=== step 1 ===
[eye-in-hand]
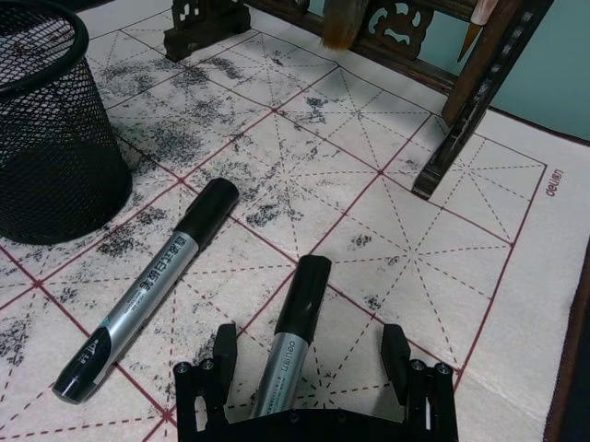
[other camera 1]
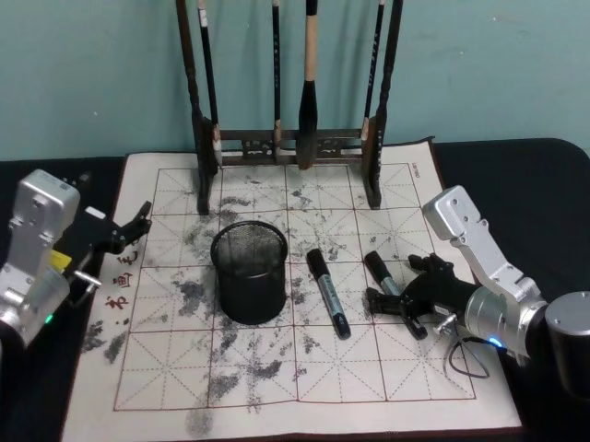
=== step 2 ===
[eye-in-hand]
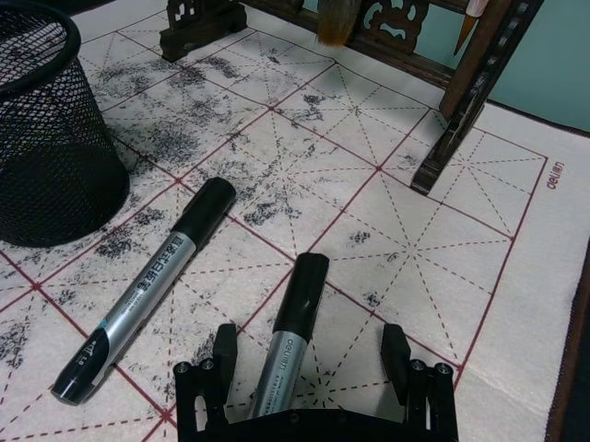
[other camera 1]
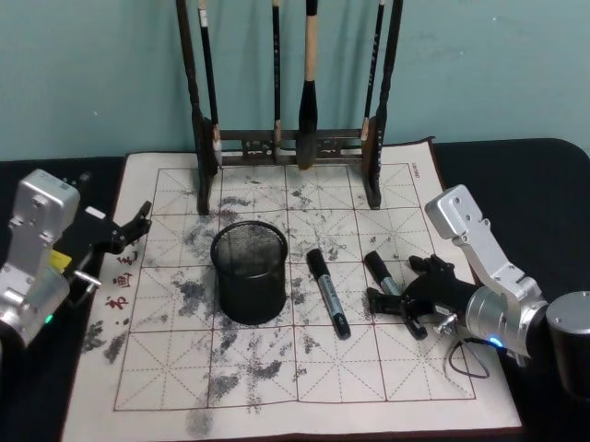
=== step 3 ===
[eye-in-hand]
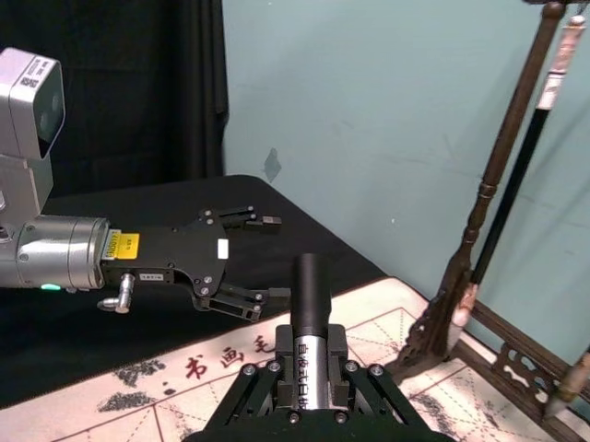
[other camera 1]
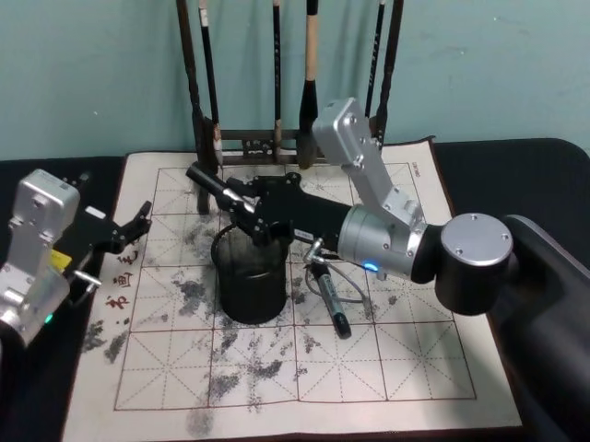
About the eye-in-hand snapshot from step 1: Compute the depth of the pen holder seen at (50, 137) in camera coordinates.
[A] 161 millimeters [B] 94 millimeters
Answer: A
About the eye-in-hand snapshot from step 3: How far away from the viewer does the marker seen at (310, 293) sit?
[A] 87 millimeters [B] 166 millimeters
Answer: B
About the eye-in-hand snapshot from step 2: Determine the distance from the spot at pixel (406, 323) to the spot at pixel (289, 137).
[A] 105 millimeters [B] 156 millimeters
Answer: B
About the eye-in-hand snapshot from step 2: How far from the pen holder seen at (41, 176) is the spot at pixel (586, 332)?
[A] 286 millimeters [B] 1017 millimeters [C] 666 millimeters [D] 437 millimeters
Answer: A
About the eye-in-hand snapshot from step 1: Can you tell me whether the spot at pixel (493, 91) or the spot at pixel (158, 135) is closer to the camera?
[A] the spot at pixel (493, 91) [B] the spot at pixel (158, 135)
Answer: A
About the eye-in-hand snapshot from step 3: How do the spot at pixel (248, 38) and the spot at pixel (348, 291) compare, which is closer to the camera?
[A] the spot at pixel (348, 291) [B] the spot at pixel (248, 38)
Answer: A
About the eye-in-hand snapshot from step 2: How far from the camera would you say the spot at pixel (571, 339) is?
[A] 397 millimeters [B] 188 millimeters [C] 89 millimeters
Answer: B
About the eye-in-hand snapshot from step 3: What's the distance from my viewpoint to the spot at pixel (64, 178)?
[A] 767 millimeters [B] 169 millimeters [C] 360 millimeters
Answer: A
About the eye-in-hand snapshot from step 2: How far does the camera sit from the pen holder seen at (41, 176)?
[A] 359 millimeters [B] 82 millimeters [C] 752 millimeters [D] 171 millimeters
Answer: D
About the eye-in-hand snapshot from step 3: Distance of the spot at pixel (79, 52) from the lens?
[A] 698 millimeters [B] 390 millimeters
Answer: A
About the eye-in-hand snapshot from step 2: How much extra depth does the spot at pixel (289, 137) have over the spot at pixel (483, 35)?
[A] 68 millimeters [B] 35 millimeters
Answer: A
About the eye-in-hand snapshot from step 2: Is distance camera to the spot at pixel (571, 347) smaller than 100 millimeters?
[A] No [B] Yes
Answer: A
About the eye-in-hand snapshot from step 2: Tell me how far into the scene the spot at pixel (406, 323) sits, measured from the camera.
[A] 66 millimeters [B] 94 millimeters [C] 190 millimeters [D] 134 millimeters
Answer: C
